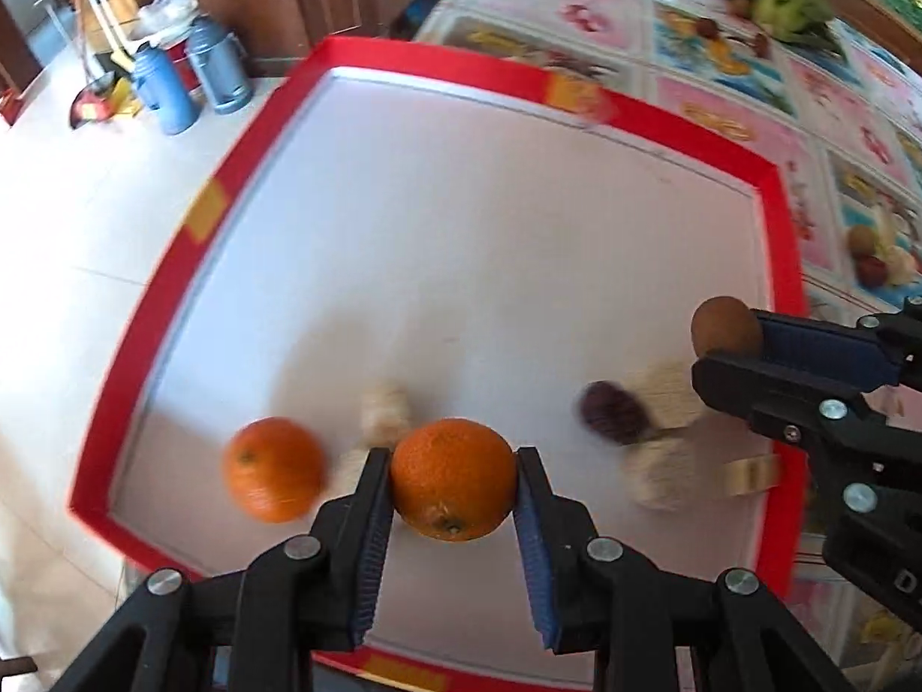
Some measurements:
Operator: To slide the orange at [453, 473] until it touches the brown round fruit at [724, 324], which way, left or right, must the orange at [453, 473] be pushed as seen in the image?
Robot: right
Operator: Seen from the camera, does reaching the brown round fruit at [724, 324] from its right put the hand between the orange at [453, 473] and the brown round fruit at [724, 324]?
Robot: no
